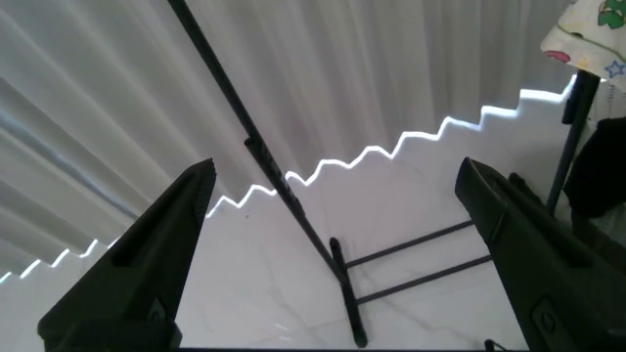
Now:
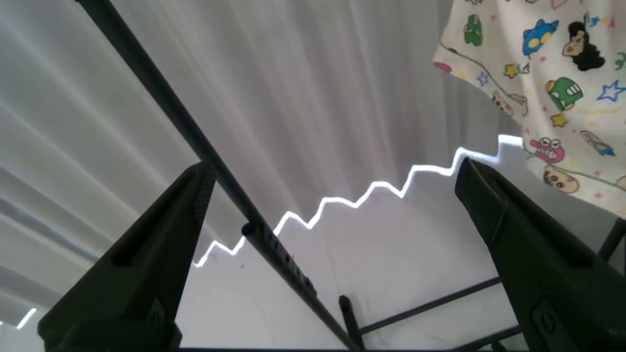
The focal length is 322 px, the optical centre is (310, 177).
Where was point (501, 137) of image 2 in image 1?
[485, 107]
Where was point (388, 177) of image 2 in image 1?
[380, 142]
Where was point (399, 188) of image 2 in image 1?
[390, 151]
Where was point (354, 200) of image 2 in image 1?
[348, 162]
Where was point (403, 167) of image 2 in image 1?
[394, 134]
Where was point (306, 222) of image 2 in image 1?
[305, 180]
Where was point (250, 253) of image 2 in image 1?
[255, 205]
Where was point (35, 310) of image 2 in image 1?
[68, 251]
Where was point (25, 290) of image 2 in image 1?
[60, 230]
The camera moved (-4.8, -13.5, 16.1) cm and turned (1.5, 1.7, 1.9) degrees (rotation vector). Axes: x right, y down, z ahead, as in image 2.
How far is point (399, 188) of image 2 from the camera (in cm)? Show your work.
Same point in image 1: (390, 151)
Lens distortion: small
Corrected for the turn = (390, 151) rotated by (-1.5, -1.7, -1.9) degrees = (379, 157)
Disparity in y = 157 − 188 = -31 px
Pixels from centre = 157 − 177 = -20 px
Depth = (focal length × move down − pixels from centre × move ahead) / disparity = (322 × (-13.5) − (-20) × 16.1) / (-31) = (-4347 − (-322)) / (-31) = -4025 / (-31) = 129.8 cm
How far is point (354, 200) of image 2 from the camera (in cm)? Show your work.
Same point in image 1: (348, 162)
Lens distortion: small
Corrected for the turn = (348, 162) rotated by (-1.5, -1.7, -1.9) degrees = (338, 169)
Disparity in y = 169 − 200 = -31 px
Pixels from centre = 169 − 177 = -8 px
Depth = (focal length × move down − pixels from centre × move ahead) / disparity = (322 × (-13.5) − (-8) × 16.1) / (-31) = (-4347 − (-128.8)) / (-31) = -4218.2 / (-31) = 136.1 cm
